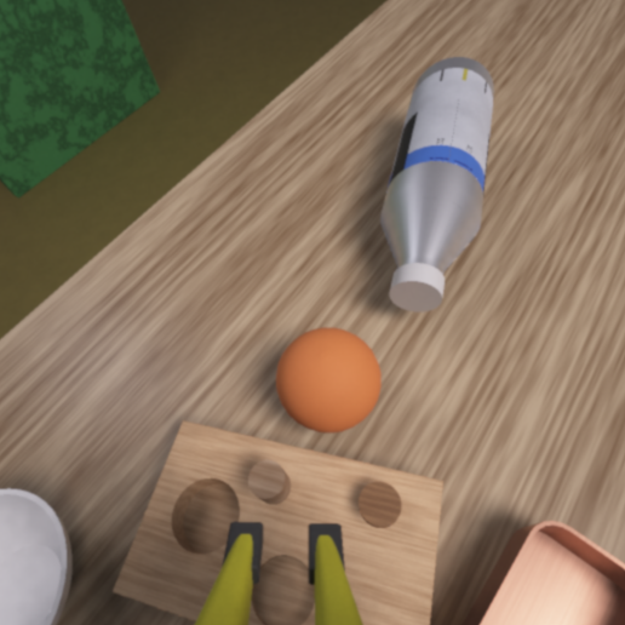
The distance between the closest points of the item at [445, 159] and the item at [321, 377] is 3.6 cm.
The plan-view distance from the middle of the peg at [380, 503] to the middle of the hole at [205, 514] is 8.5 cm.
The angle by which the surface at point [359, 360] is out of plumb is 52 degrees.
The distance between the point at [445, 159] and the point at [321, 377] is 15.8 cm.
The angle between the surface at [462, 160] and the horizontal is 24 degrees.
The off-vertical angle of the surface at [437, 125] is 79 degrees.
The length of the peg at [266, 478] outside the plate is 1.9 cm.
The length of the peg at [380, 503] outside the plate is 0.8 cm.
